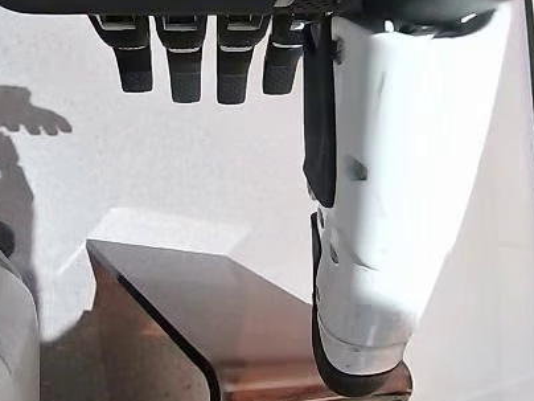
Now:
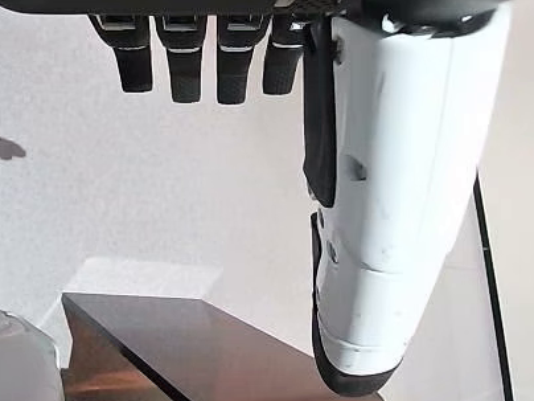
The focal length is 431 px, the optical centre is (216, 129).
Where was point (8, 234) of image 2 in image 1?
[34, 180]
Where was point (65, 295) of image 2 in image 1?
[89, 242]
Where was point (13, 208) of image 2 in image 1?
[40, 154]
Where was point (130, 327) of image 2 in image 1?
[148, 276]
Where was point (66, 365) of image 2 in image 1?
[89, 308]
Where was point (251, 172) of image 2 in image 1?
[286, 132]
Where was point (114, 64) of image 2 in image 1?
hidden
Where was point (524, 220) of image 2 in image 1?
out of view
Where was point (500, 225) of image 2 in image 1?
out of view
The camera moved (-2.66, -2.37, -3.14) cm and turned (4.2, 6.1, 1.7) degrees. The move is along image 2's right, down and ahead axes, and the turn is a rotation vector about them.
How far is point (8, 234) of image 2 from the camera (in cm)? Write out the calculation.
In image 1: (34, 180)
Lens distortion: small
Corrected for the turn = (34, 180) rotated by (-4.2, -6.1, -1.7) degrees = (-23, 223)
Parallax in x = -23 - 8 = -31 px
Pixels from centre = -23 - 216 = -239 px
Depth = (focal length * move right - pixels from centre * move ahead) / parallax = (431 * (-2.66) - (-239) * (-3.14)) / (-31) = (-1146.46 - 750.46) / (-31) = -1896.92 / (-31) = 61.2 cm
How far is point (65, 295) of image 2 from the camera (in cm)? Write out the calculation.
In image 1: (89, 242)
Lens distortion: small
Corrected for the turn = (89, 242) rotated by (-4.2, -6.1, -1.7) degrees = (38, 286)
Parallax in x = 38 - 65 = -27 px
Pixels from centre = 38 - 216 = -178 px
Depth = (focal length * move right - pixels from centre * move ahead) / parallax = (431 * (-2.66) - (-178) * (-3.14)) / (-27) = (-1146.46 - 558.92) / (-27) = -1705.38 / (-27) = 63.2 cm
